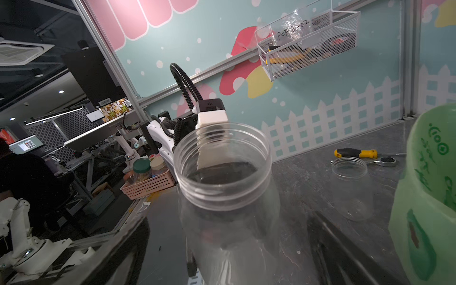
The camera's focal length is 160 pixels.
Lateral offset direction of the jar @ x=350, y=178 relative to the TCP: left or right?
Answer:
right
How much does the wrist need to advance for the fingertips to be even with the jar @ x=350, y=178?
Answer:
19.9 centimeters
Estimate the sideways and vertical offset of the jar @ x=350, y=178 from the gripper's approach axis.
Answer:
right: 25.8 centimeters and down: 12.9 centimeters
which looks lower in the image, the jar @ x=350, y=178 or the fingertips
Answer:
the fingertips
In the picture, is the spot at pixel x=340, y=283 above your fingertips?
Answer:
no
